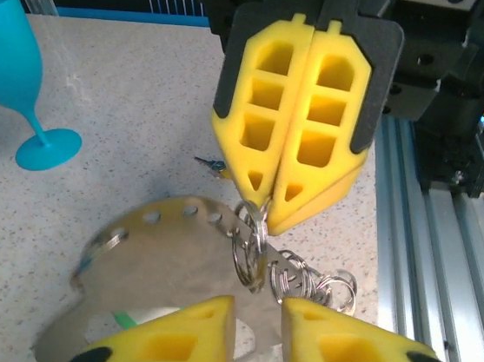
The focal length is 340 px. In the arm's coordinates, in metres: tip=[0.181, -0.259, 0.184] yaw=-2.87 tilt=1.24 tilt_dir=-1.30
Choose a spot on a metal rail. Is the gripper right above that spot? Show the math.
Metal rail: at (445, 244)
Spot straight below the gripper: below the image
Gap right in the image ≈ 0.169 m
Gap up in the image ≈ 0.140 m
Image right, in the arm's axes = (cos(yaw), sin(yaw)) = (cos(-2.87), sin(-2.87)) = (-0.963, -0.268)
Image up, in the arm's axes = (-sin(yaw), cos(yaw)) = (0.268, -0.963)
Move = gap right × image right + gap up × image up = 0.169 × (-0.963, -0.268) + 0.140 × (0.268, -0.963) = (-0.125, -0.180) m
Goal = tip + move = (0.181, -0.259) + (-0.125, -0.180) = (0.056, -0.439) m
Length of the move = √((-0.125)² + (-0.180)²) = 0.219 m
Lined up (within 0.02 m)? 0.219 ≥ 0.02, so no
